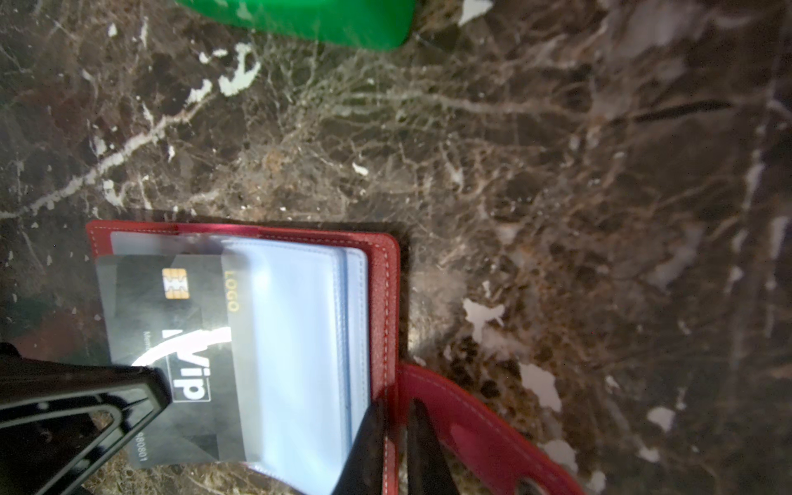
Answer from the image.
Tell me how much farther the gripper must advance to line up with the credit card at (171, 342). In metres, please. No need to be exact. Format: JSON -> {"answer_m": 0.02}
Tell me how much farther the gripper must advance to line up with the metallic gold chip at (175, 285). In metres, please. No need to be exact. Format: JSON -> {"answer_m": 0.03}
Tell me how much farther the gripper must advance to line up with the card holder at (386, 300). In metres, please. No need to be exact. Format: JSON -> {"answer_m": 0.01}
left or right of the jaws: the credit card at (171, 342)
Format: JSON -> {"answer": "left"}
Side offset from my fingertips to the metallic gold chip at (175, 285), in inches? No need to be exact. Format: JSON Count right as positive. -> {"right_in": -3}
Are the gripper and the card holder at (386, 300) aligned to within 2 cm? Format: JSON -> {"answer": false}
